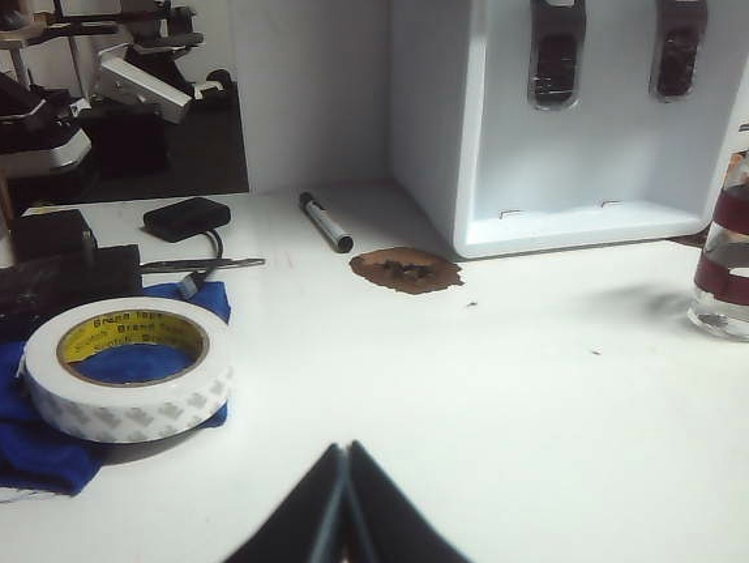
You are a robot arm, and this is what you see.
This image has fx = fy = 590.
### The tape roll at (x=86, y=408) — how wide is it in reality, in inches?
Around 4.4 in, I'd say.

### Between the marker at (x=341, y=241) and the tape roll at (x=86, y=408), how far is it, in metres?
The distance is about 0.313 m.

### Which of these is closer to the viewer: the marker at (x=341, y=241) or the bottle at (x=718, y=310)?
the bottle

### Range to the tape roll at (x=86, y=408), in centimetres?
Roughly 30.4 cm from the viewpoint.

